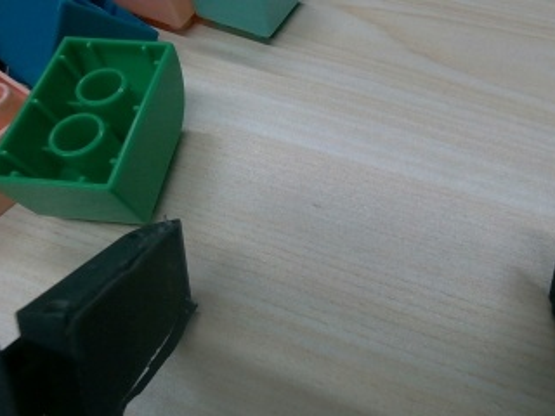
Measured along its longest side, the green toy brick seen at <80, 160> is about 5 centimetres.
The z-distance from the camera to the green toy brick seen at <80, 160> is 9 centimetres.
